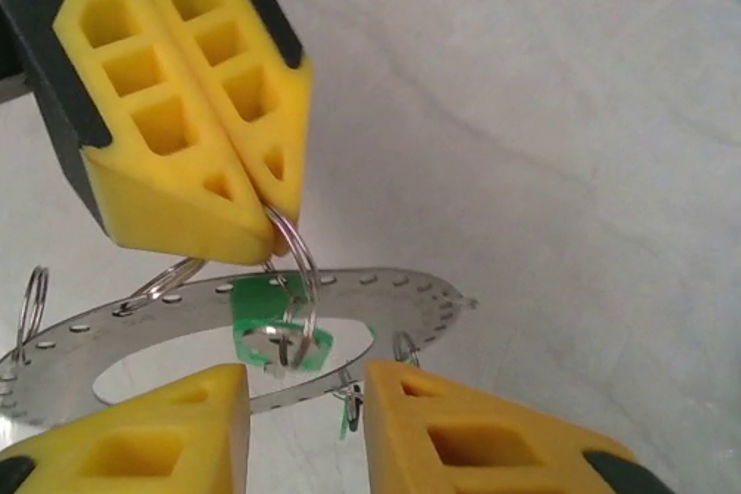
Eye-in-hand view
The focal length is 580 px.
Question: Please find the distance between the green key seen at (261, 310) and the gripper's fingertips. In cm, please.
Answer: 3.0 centimeters

